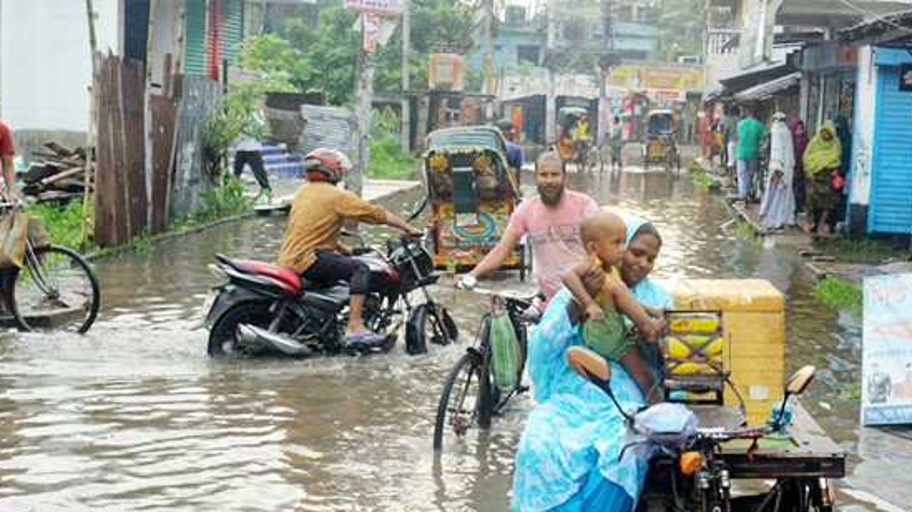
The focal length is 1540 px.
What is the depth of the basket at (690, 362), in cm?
607.4
